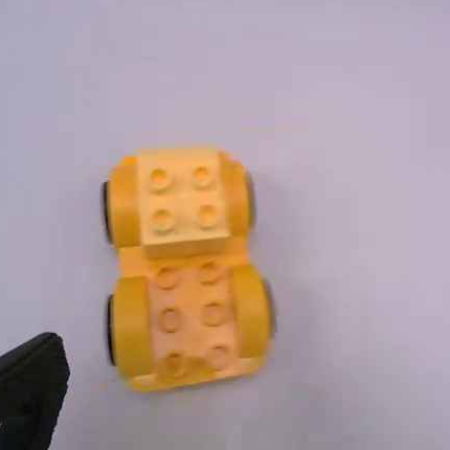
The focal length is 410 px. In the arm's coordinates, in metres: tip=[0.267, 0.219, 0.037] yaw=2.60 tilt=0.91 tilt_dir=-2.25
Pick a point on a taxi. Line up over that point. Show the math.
Taxi: at (187, 270)
Going straight down, the gripper lands at: (237, 368)
Offset right in the picture ≈ -0.019 m
Offset up in the picture ≈ 0.034 m
Picture right, in the arm's axes = (cos(yaw), sin(yaw)) = (cos(2.60), sin(2.60)) = (-0.857, 0.516)
Picture up, in the arm's axes = (-sin(yaw), cos(yaw)) = (-0.516, -0.857)
Move = offset right × picture right + offset up × picture up = -0.019 × (-0.857, 0.516) + 0.034 × (-0.516, -0.857) = (-0.001, -0.039) m
Goal = tip + move = (0.267, 0.219) + (-0.001, -0.039) = (0.266, 0.180) m
Length of the move = √((-0.001)² + (-0.039)²) = 0.039 m
Already lined up (within 0.02 m)? 0.039 ≥ 0.02, so no
